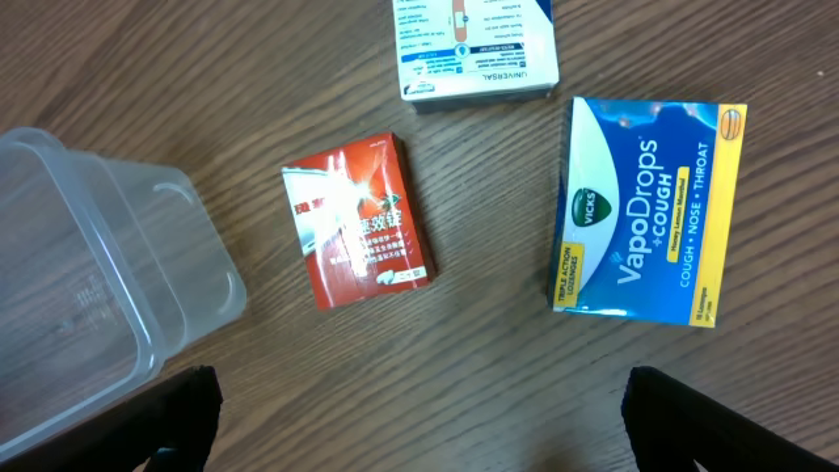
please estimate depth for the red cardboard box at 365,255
Around 24 cm
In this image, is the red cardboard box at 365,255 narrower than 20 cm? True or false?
True
